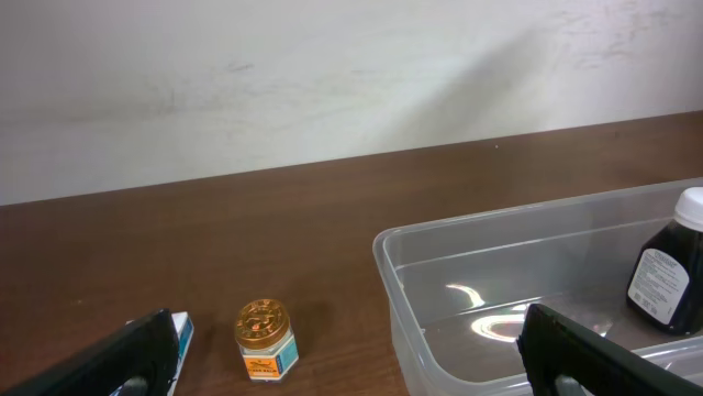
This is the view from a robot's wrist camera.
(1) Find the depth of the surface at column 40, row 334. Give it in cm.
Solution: 32.4
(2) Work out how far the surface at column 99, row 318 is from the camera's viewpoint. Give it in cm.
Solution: 33.7
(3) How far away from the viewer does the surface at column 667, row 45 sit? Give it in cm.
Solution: 65.4
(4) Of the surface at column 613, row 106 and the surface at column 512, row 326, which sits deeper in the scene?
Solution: surface at column 613, row 106
